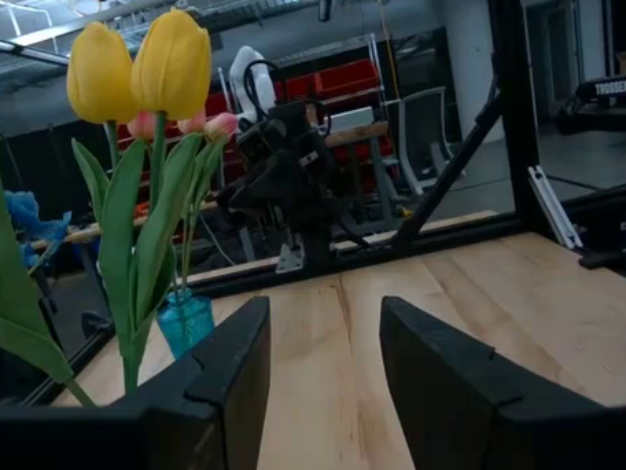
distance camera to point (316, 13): 469.8cm.
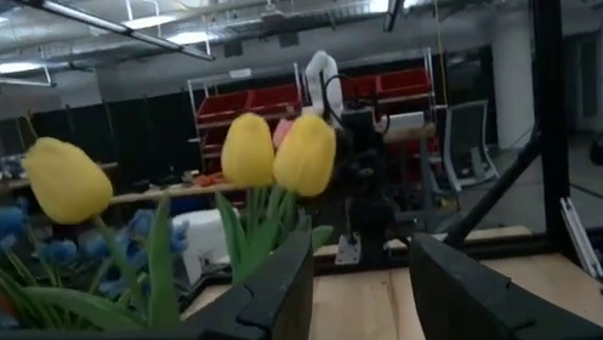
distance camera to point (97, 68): 505.3cm.
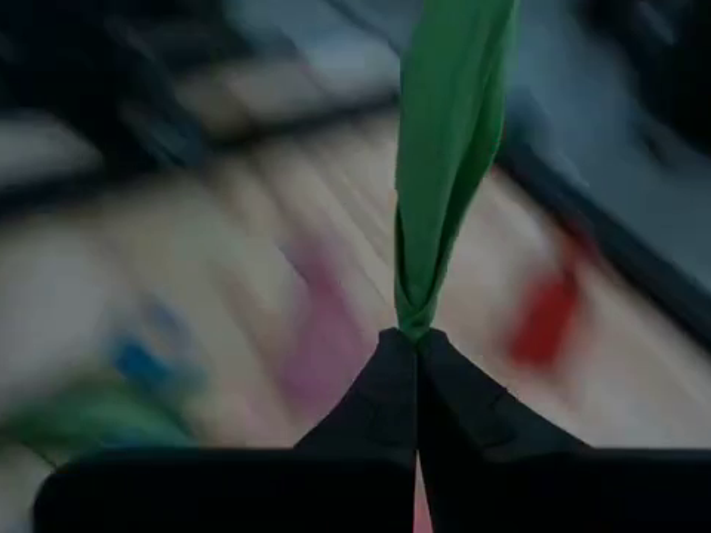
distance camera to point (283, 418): 34.6cm.
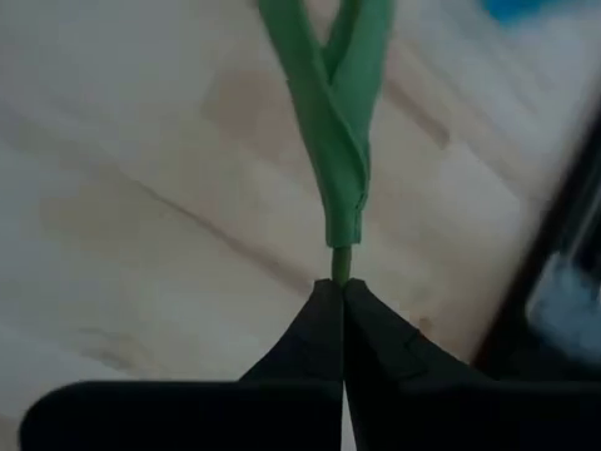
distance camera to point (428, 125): 27.2cm.
